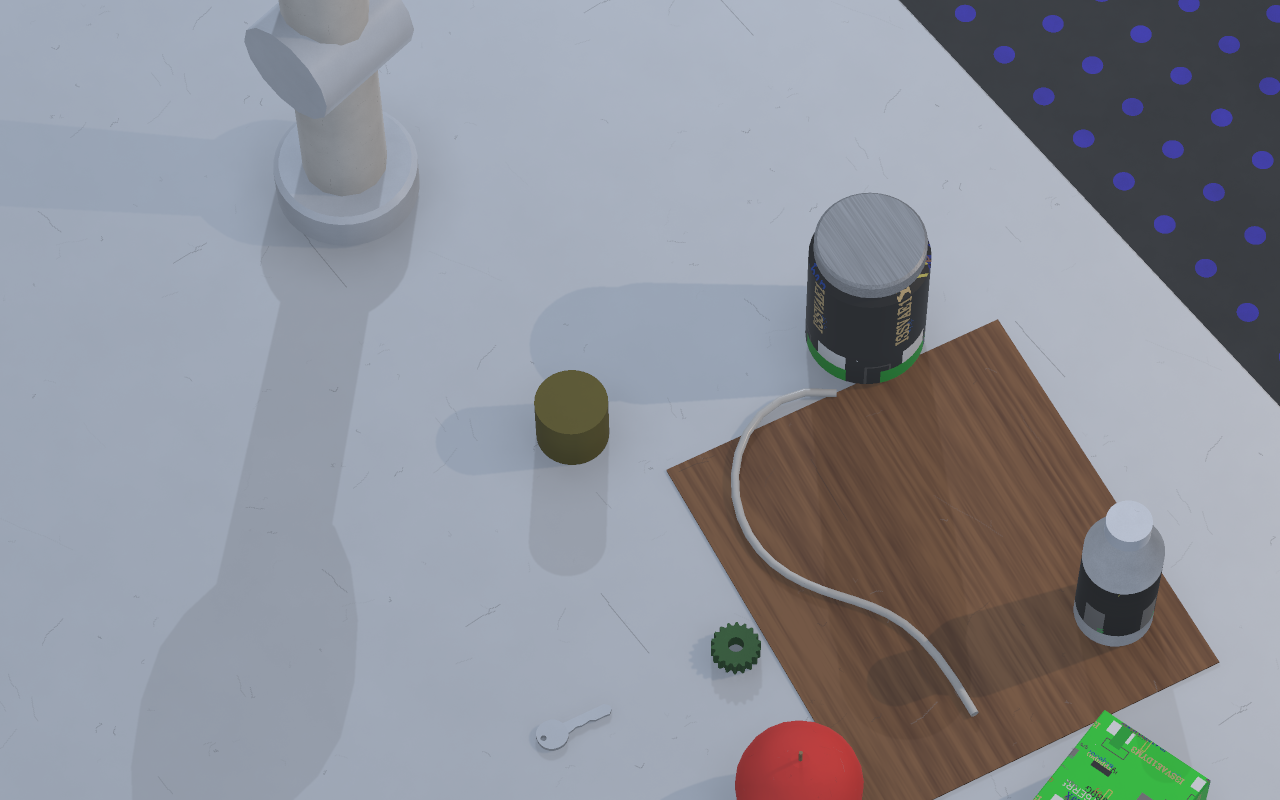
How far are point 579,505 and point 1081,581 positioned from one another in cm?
34.4

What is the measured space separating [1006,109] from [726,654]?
1.311 metres

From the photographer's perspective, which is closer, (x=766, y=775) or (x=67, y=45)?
(x=766, y=775)

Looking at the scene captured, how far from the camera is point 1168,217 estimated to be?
4.042 m

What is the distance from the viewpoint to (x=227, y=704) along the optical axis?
289.7 cm

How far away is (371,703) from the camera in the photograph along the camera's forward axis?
2896 mm

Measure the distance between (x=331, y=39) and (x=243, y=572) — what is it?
14.16 inches

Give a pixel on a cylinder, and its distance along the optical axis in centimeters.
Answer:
(571, 417), 295.3 centimeters

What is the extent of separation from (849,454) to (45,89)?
0.637 m

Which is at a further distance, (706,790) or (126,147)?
(126,147)

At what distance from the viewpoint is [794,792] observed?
2783mm

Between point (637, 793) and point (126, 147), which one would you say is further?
point (126, 147)

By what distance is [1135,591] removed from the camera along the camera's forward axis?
2.843m

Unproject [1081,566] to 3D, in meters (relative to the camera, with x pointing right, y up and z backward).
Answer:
(0.285, -0.108, -2.863)

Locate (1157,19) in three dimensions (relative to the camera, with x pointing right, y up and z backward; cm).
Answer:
(48.5, 35.6, -415.1)

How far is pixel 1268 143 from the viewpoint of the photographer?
4.081 m

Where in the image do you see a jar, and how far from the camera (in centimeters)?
[867, 288], 290.3 centimeters

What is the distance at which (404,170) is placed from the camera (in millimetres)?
3061

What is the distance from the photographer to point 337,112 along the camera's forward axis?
116.60 inches
